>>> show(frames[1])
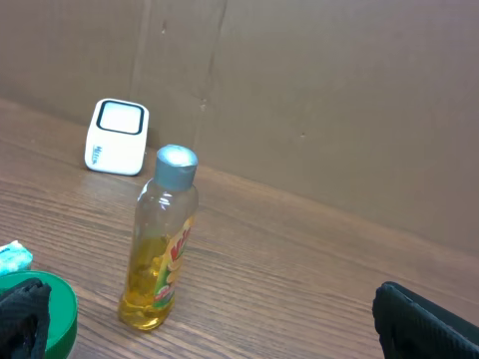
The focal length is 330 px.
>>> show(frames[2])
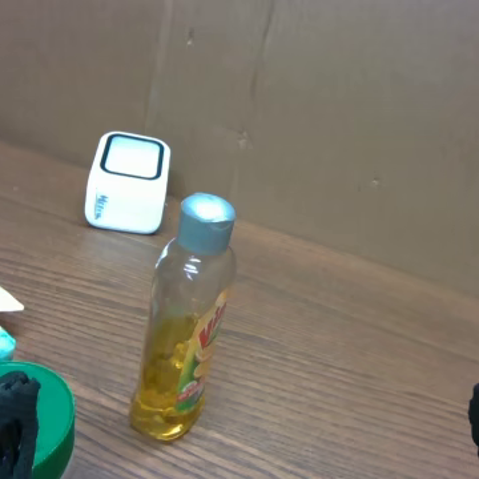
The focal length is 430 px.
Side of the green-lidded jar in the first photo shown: left.
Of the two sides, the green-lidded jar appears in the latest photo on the left.
